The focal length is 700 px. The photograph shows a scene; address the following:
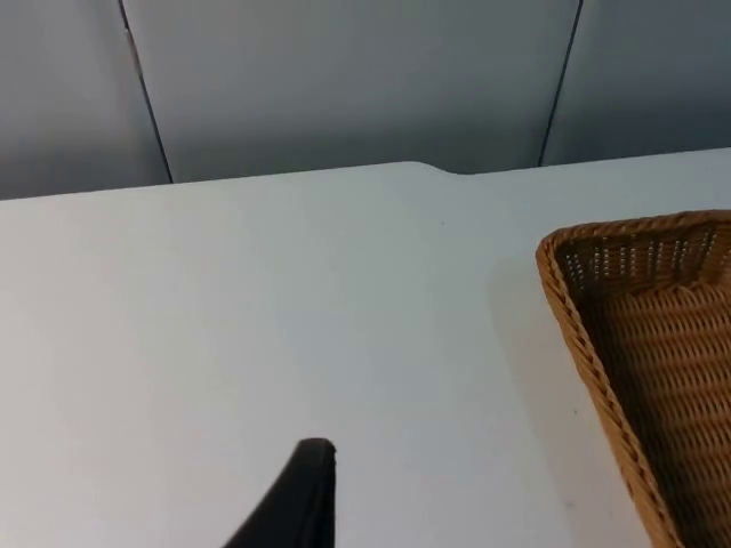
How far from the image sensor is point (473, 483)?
1.594 feet

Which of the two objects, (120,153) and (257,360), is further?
(120,153)

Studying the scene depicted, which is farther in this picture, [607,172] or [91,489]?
[607,172]

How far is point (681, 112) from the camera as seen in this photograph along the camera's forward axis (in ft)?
2.495

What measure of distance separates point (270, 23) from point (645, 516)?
499 millimetres

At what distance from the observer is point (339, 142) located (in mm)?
741

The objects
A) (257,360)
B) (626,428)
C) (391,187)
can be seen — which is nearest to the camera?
(626,428)

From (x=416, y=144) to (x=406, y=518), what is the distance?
41.8 centimetres

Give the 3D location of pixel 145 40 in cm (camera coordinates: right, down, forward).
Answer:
(-20.1, -22.1, 63.4)

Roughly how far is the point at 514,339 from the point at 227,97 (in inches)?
14.28

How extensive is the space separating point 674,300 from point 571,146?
0.853 ft

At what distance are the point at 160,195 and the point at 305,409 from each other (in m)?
0.284

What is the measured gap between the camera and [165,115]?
69.6cm

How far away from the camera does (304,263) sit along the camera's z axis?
0.623m

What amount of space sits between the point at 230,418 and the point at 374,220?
0.237 meters

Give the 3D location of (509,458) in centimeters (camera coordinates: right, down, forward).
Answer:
(9.9, 12.2, 49.9)

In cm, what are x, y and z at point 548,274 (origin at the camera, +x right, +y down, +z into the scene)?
(13.5, -0.9, 53.0)

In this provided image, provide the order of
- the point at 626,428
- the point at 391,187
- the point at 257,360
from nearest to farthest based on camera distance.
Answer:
the point at 626,428 < the point at 257,360 < the point at 391,187

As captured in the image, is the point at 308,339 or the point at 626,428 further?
the point at 308,339

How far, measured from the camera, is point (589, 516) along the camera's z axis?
471mm

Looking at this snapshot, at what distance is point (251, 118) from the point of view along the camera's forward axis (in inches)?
27.88

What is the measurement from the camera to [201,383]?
0.540 meters

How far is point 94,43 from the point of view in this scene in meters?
0.632
